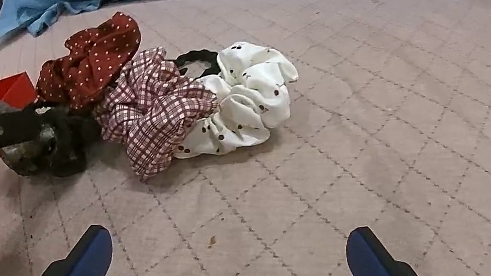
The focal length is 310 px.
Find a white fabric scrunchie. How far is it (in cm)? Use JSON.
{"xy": [252, 92], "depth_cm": 18.6}
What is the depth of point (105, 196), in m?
0.194
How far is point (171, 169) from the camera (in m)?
0.202
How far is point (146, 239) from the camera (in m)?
0.167
